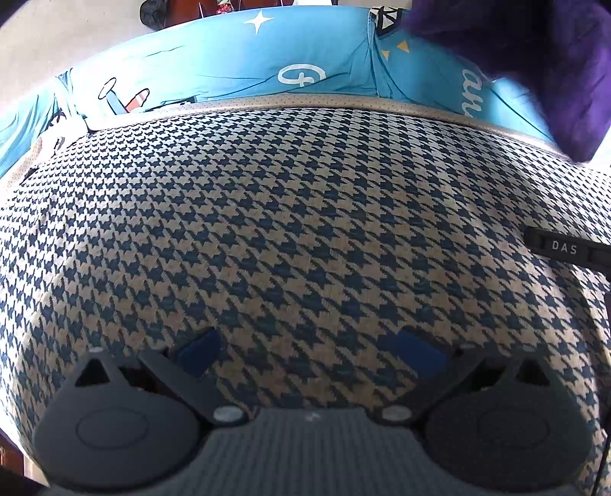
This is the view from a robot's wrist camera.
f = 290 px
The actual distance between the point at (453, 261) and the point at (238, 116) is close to 355 mm.
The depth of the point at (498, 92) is 336 mm.
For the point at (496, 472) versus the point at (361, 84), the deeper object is the point at (361, 84).
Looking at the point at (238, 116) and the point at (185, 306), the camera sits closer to the point at (185, 306).
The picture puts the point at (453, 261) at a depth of 200 mm.
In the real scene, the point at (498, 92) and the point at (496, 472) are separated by 525 mm, point to point.
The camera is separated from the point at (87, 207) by 261 mm.
